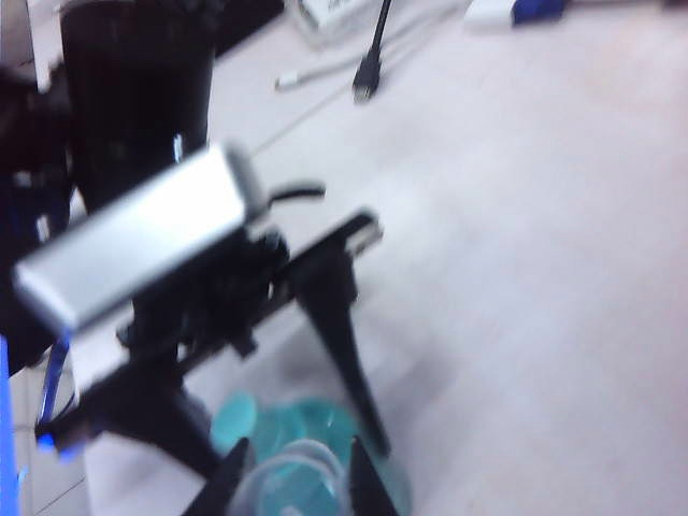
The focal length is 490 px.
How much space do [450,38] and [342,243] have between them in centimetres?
29.0

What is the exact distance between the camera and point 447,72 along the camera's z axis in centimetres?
39.7

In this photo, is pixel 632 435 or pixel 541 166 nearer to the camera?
pixel 632 435

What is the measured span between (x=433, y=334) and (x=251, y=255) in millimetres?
111

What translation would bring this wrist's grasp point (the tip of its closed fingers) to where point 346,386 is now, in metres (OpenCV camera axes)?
(0.008, 0.015, 0.100)

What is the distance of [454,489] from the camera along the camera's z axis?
0.22 m

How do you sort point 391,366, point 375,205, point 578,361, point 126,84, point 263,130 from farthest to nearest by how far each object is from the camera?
point 263,130, point 375,205, point 391,366, point 578,361, point 126,84

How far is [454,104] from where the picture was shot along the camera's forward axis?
370 mm

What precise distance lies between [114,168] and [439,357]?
18.0cm

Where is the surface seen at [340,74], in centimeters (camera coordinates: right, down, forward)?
(-0.9, -16.8, 45.2)

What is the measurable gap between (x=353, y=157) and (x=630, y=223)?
0.644ft

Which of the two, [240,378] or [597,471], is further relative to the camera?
[240,378]

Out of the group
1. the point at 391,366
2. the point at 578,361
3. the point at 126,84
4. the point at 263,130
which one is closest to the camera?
the point at 126,84

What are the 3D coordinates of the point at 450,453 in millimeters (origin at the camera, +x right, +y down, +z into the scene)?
(47, 91, 228)

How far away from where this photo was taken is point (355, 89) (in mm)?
419

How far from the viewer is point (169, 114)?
0.665 ft

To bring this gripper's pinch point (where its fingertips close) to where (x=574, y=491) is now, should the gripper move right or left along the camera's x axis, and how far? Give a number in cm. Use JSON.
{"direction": "right", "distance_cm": 10.1}

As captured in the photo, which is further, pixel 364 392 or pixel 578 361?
pixel 578 361

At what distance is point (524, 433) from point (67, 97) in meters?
0.25

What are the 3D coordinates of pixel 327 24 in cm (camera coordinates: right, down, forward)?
(-2.2, -22.6, 47.7)

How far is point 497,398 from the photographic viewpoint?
235 mm

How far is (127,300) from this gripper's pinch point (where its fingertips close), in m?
0.07

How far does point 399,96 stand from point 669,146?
199 mm

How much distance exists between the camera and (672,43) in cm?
32.5

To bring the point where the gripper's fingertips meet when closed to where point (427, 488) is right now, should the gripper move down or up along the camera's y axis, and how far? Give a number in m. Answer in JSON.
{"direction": "down", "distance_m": 0.068}

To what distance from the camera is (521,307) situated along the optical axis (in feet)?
0.84

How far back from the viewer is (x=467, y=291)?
274 mm
